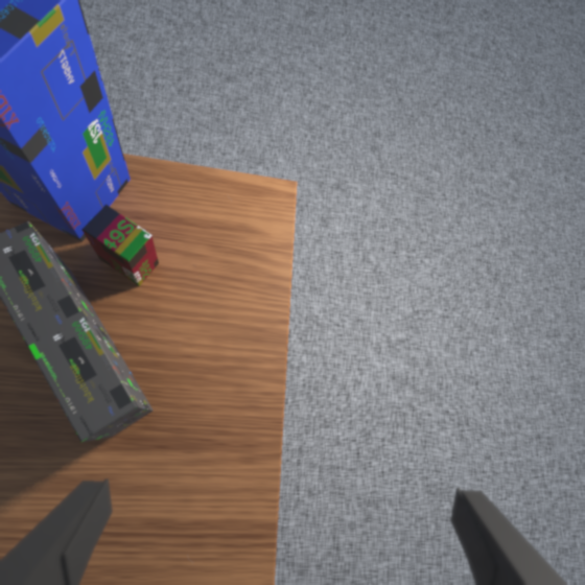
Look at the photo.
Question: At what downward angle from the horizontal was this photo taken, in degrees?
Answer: 70 degrees.

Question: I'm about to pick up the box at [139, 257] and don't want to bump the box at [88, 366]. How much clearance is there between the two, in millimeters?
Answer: 25 mm.

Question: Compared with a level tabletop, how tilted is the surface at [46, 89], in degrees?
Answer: 90 degrees.

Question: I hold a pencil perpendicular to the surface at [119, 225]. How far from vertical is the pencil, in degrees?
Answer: 0 degrees.

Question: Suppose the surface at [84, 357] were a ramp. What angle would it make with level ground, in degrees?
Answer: 0 degrees.

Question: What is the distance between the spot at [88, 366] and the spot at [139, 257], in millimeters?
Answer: 101 mm.

